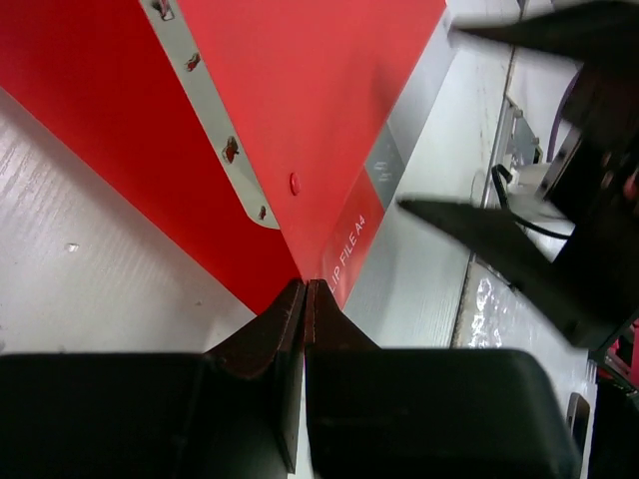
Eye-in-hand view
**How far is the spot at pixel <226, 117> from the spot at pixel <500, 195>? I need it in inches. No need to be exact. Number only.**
15

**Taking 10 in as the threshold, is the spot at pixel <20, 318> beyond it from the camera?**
Nope

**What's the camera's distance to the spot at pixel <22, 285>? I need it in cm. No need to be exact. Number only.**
14

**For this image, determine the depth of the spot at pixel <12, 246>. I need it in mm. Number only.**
138

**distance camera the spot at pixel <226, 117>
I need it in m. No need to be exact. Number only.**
0.11

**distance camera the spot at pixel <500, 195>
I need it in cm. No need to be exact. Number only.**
42

